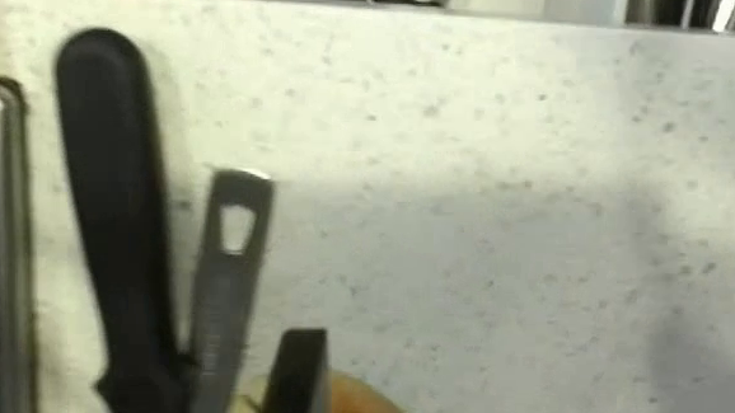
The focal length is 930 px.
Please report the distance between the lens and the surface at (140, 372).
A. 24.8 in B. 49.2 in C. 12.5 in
C

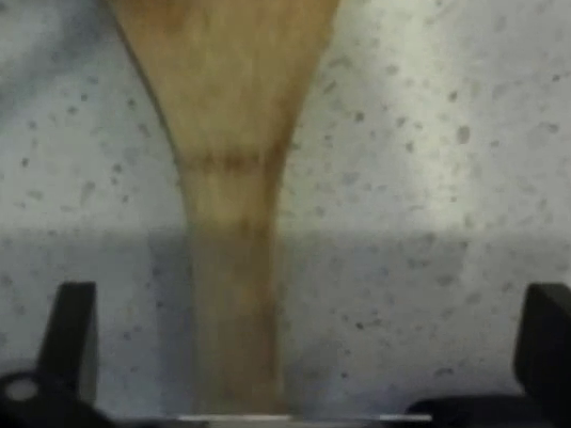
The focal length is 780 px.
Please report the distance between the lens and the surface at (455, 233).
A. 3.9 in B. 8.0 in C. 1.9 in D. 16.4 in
B

